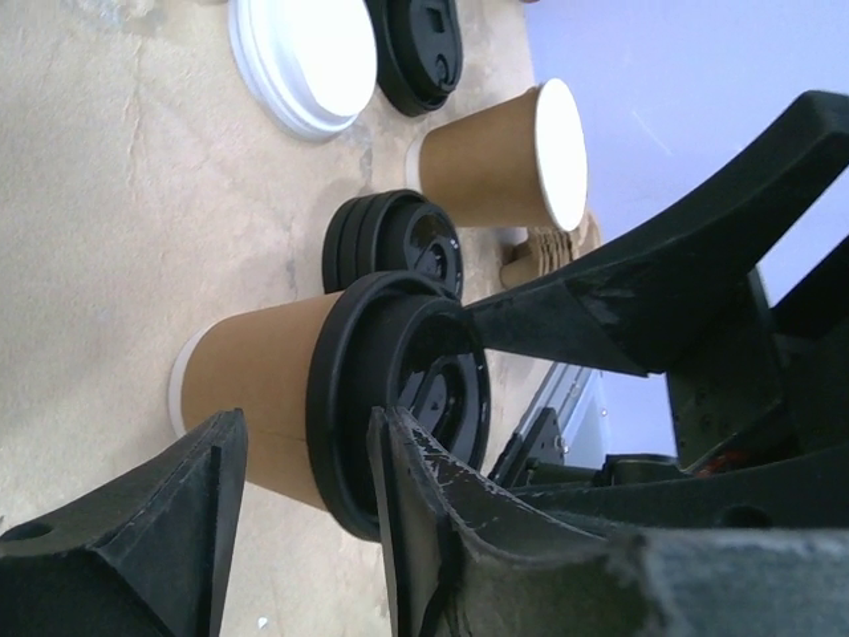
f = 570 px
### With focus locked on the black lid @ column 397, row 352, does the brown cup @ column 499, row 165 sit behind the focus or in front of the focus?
behind the focus

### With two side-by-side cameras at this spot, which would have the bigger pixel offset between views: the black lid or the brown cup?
the black lid

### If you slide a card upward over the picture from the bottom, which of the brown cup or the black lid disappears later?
the brown cup

